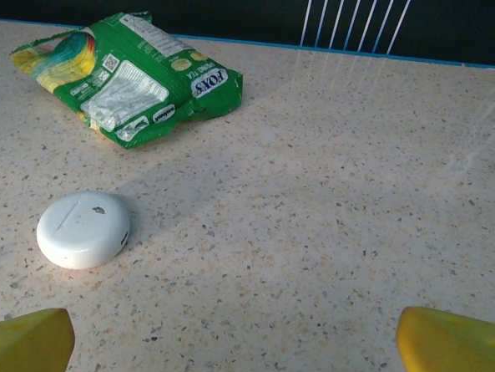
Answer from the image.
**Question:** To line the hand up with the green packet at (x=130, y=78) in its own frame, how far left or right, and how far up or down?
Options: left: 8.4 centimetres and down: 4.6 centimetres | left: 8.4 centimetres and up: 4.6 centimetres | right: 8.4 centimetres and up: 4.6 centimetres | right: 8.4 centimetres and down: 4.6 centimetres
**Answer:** left: 8.4 centimetres and up: 4.6 centimetres

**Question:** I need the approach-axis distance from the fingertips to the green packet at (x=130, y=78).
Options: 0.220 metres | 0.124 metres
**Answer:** 0.220 metres

